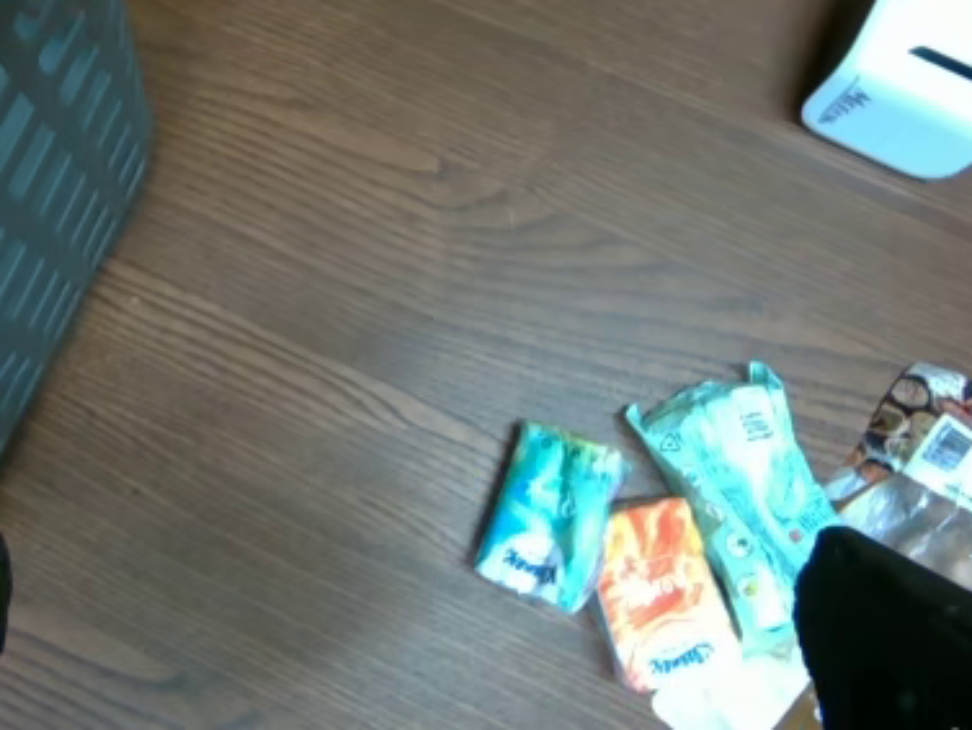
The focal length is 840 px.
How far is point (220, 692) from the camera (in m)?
0.39
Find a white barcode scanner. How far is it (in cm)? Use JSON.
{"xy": [921, 99], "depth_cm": 41.1}
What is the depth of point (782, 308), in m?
0.44
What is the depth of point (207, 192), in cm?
44.5
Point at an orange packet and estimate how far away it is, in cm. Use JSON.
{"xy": [676, 641], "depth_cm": 37.2}
